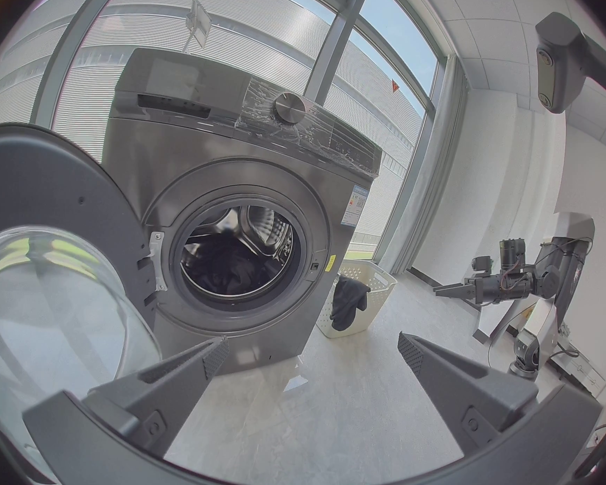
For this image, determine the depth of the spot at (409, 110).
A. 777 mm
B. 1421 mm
B
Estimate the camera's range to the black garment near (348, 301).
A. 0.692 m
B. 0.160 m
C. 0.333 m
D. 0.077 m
A
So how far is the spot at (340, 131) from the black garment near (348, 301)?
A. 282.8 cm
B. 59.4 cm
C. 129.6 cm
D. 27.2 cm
B
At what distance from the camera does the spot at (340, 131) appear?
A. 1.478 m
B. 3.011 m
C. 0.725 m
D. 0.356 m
D
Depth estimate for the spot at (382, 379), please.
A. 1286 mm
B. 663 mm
B
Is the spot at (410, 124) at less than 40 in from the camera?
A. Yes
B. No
B
